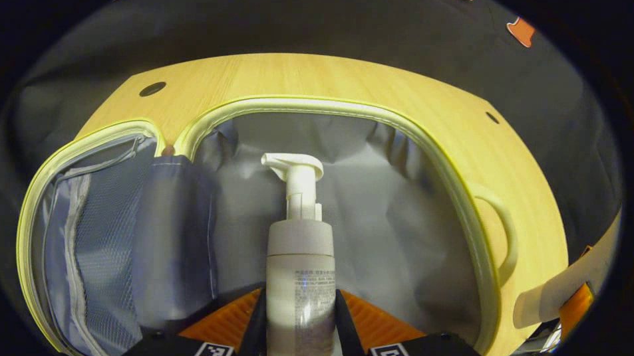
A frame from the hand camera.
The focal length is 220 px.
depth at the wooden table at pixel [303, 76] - 334 millimeters
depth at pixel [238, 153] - 195 millimeters
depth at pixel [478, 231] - 111 millimeters
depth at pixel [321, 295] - 105 millimeters
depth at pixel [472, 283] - 104 millimeters
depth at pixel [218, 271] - 131 millimeters
